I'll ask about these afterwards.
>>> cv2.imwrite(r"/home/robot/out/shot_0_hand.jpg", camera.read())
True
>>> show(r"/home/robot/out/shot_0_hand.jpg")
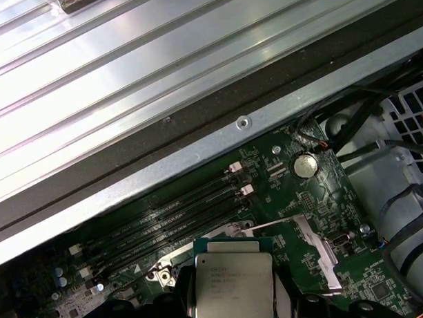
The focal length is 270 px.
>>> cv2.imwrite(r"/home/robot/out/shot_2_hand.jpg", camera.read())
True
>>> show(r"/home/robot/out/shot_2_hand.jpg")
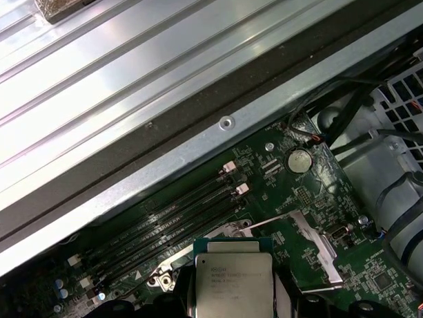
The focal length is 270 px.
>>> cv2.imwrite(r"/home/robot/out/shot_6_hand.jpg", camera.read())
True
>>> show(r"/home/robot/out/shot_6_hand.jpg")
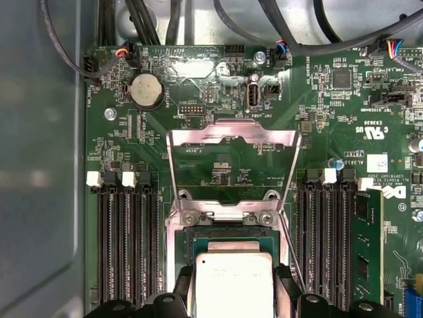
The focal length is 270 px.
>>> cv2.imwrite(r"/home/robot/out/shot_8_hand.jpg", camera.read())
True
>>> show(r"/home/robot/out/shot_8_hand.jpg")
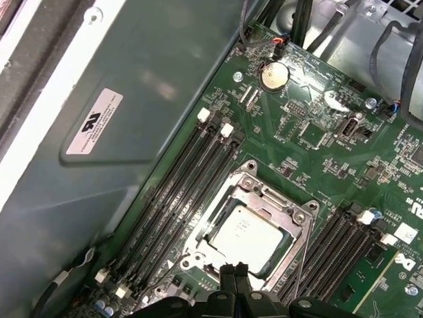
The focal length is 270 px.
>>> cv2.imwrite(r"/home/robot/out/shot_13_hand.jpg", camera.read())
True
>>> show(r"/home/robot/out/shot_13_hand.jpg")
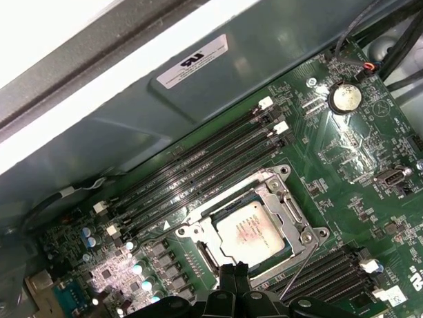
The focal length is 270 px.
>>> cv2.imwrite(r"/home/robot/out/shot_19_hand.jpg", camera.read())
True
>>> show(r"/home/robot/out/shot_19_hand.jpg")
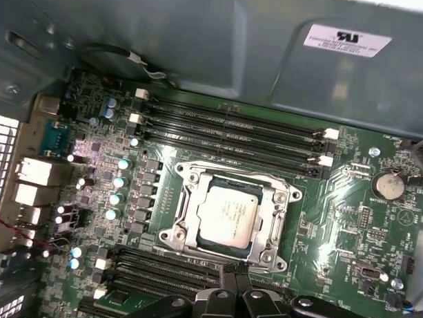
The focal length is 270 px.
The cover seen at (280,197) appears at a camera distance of 20.9 centimeters.
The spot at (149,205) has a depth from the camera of 21.7 centimeters.
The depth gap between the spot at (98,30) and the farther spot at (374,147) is 5.1 centimeters.
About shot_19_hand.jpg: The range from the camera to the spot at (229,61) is 16.1 centimeters.
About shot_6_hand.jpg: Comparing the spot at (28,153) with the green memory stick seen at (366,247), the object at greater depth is the green memory stick seen at (366,247).
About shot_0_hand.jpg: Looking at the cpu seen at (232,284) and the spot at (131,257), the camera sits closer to the cpu seen at (232,284).
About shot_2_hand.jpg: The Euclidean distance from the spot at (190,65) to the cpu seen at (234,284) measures 19.3 centimeters.
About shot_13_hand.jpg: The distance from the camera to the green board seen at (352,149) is 20.3 centimeters.
